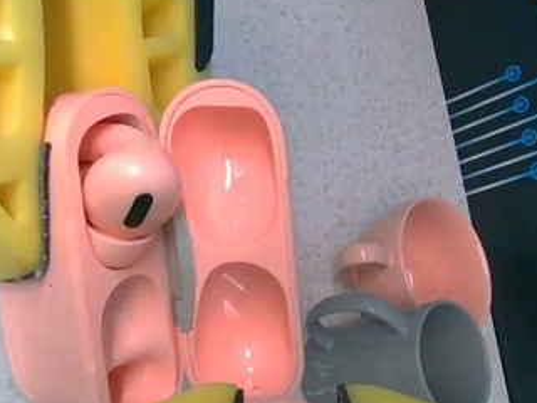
### Suppose someone insists the pink earbud @ (130, 175) is not closer to the camera than the pink mug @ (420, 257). Are they right or wrong?
wrong

### A list sorted from nearest to farthest from the camera puts the pink earbud @ (130, 175) before the pink mug. Is that order wrong or correct?
correct

### If you widened the canvas to add room next to the pink mug on the side away from the pink earbud @ (130, 175), which edge would you extend, right or left?
right

### If I stand where the camera is, which way do I move my hand to go from the pink mug to the pink earbud @ (130, 175), left or right?
left

### In a 1x2 grid whose cells are indexed by increasing x, which cell contains the pink charging case @ (99, 351), column 0 or column 1?
column 0

### In standard image coordinates, is the x value of the pink charging case @ (99, 351) greater than half the image width?
no

